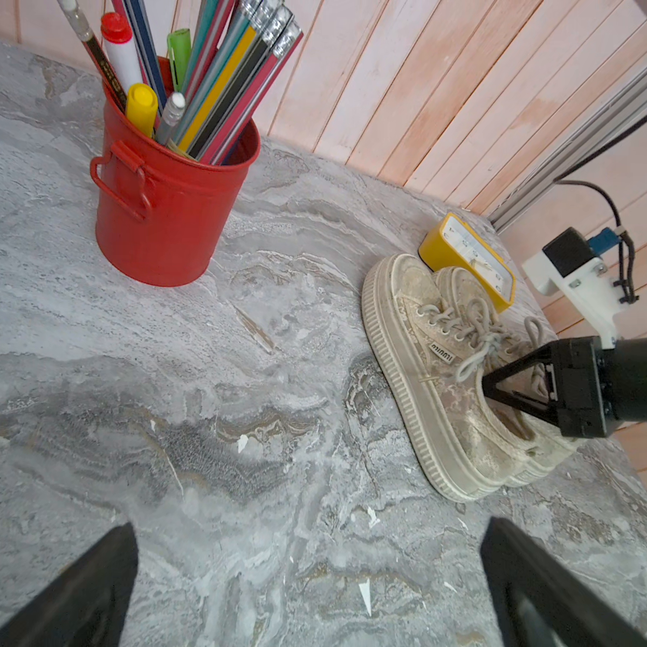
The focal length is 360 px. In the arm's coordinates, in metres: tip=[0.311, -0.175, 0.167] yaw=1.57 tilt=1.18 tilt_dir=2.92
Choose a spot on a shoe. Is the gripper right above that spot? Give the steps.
Shoe: pixel (429, 351)
Spot straight below the gripper: (180, 584)
Error right in the image ≈ 0.193 m
Error up in the image ≈ 0.183 m
Image right, in the arm's axes = (cos(yaw), sin(yaw)) = (cos(1.57), sin(1.57)) = (0.001, 1.000)
Image up, in the arm's axes = (-sin(yaw), cos(yaw)) = (-1.000, 0.001)
Move = error right × image right + error up × image up = 0.193 × (0.001, 1.000) + 0.183 × (-1.000, 0.001) = (-0.183, 0.193) m
Target = tip + move = (0.311, -0.175) + (-0.183, 0.193) = (0.128, 0.018) m
Length of the move = √((-0.183)² + 0.193²) = 0.266 m
Lined up (within 0.02 m)? 0.266 ≥ 0.02, so no
